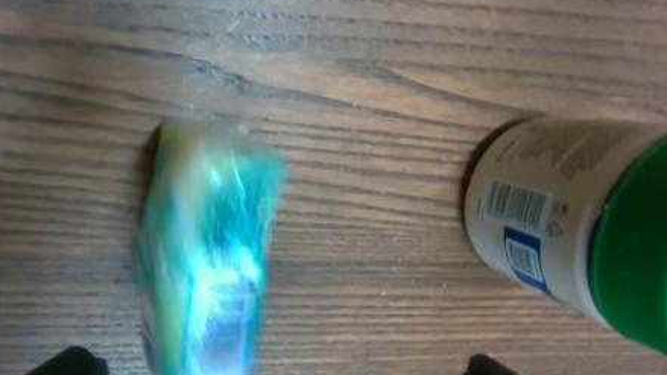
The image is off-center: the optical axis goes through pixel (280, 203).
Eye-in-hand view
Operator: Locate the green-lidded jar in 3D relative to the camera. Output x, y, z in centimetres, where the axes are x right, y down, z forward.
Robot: (9.2, 0.1, 13.4)
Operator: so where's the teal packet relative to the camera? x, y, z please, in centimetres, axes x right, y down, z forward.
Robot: (-1.5, -0.7, 12.5)
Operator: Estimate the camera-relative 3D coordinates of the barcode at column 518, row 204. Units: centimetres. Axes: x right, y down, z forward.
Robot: (8.2, 0.0, 16.8)
